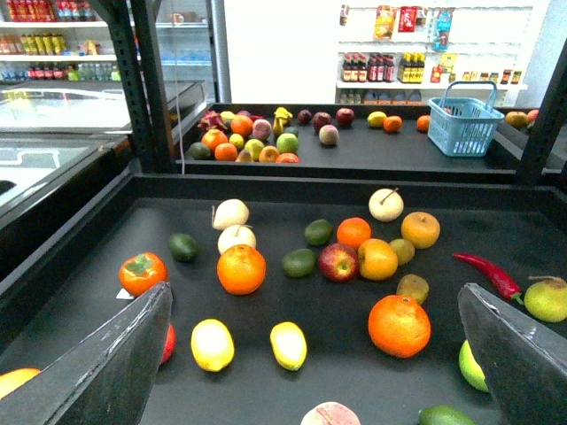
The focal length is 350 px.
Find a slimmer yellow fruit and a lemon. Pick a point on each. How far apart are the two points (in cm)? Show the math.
Slimmer yellow fruit: at (289, 345), depth ≈ 56.2 cm
Lemon: at (213, 343), depth ≈ 54.9 cm
Gap across the image ≈ 11.9 cm
Depth gap = 56.2 - 54.9 = 1.3 cm
Distance = √(gap across the image² + depth gap²) = √(11.9² + 1.3²) = 12.0 cm
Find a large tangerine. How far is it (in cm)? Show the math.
Pixel: (399, 325)
Edges: (375, 345), (422, 308)
Apparent size = √((422 - 375)² + (345 - 308)²) = 60 px
Real size ≈ 9.8 cm
Distance from the camera = focal length × real size / apparent size = 350 × 9.8 / 60 = 57.2 cm
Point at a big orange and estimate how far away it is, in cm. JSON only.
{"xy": [240, 267], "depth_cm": 67.1}
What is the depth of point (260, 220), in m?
0.945
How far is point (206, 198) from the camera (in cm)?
104.4
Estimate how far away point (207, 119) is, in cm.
155.7
